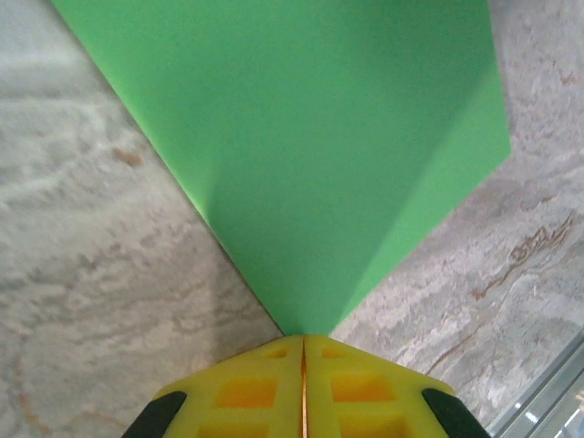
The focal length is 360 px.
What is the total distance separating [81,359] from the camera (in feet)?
0.216

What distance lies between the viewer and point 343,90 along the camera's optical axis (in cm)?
8.3

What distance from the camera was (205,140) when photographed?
6.8 centimetres

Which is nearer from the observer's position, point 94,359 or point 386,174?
point 94,359

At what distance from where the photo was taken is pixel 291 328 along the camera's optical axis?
89 mm

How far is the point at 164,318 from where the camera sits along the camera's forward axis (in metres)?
0.073

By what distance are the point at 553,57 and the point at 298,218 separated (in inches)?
4.62

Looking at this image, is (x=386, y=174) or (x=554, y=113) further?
(x=554, y=113)

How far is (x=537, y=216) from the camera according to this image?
14.9 cm

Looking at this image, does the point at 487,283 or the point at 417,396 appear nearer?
the point at 417,396

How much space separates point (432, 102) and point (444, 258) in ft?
0.169

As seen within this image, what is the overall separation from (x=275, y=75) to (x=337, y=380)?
2.45 inches

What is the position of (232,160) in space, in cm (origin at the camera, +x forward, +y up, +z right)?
(7.2, 1.2, -1.3)

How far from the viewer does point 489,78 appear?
11.0cm

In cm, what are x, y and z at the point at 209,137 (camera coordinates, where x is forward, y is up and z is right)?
(6.9, 1.6, -1.7)

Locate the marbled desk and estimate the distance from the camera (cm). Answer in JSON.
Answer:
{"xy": [83, 274], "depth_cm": 6.3}

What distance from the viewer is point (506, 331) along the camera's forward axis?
0.158 meters
